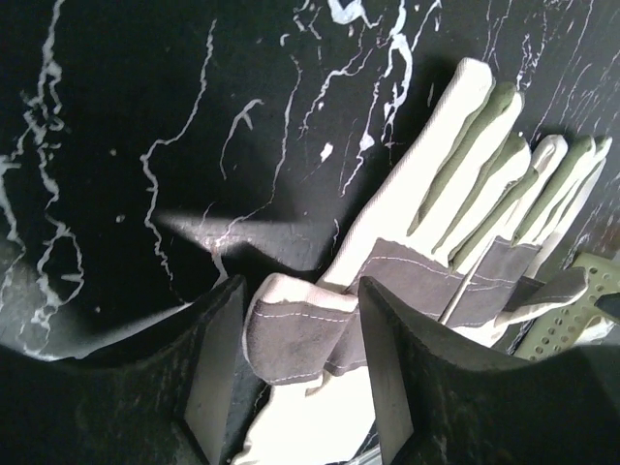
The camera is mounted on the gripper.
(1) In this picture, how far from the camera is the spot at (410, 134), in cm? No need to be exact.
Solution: 17 cm
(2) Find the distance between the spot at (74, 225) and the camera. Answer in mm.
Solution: 105 mm
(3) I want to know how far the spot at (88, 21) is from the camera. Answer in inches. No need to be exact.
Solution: 3 in
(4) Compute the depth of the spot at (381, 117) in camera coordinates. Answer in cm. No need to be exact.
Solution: 16 cm
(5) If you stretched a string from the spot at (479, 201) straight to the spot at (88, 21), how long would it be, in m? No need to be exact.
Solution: 0.20 m
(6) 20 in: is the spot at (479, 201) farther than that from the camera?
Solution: no
